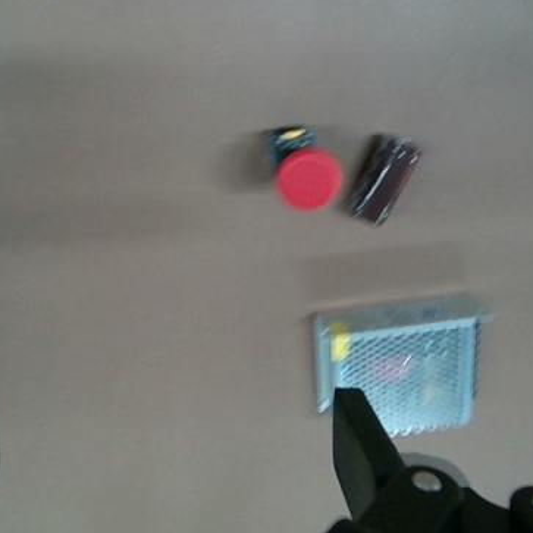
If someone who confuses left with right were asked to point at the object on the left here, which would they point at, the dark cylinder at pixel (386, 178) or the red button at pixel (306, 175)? the dark cylinder
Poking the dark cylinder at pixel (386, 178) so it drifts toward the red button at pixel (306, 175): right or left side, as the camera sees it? right
